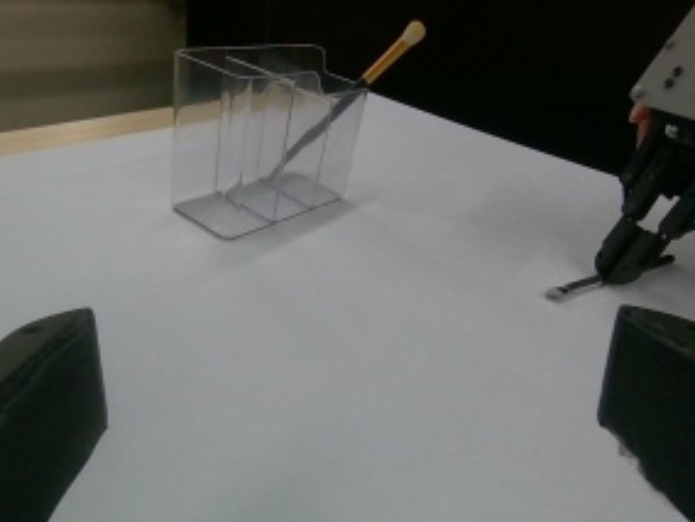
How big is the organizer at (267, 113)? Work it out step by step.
Real size ≈ 12.2 cm
Edges: (269, 47), (269, 224)
Apparent size = 224 - 47 = 177 px
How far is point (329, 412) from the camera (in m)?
0.231
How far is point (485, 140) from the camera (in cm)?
61.5
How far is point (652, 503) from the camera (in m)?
0.218
